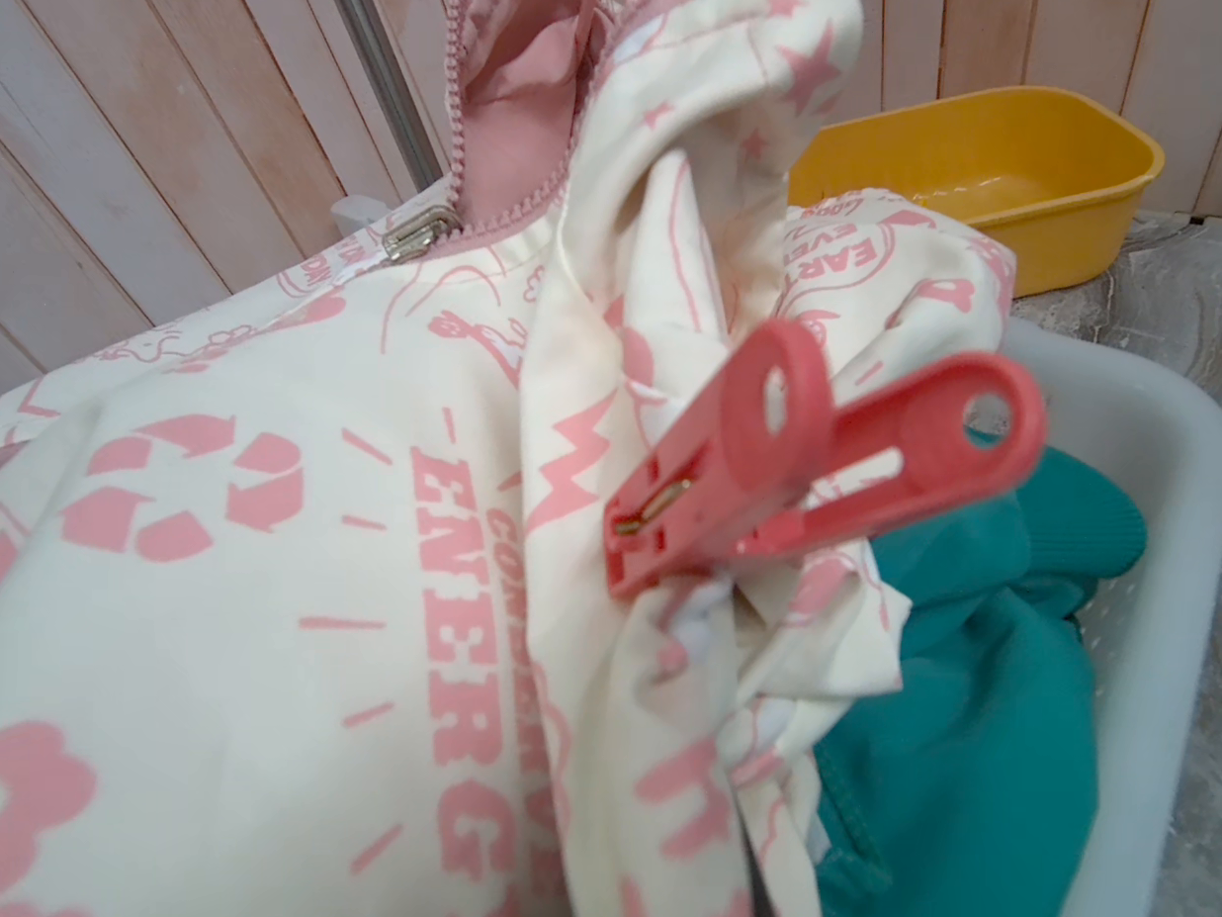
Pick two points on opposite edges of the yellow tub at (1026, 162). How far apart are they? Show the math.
Physical span ≈ 18.8 cm
Edges: (862, 118), (1127, 226)
Apparent span = √((1127 − 862)² + (226 − 118)²) = 286 px
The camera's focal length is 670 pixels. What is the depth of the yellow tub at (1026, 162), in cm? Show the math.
Distance from the camera = focal length × physical span / apparent span = 670 × 18.8 / 286 = 44.0 cm
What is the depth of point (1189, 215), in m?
0.459
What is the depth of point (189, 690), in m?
0.074
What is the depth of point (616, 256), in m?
0.108
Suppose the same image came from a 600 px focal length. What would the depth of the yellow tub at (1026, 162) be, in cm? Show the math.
Distance from the camera = focal length × physical span / apparent span = 600 × 18.8 / 286 = 39.4 cm
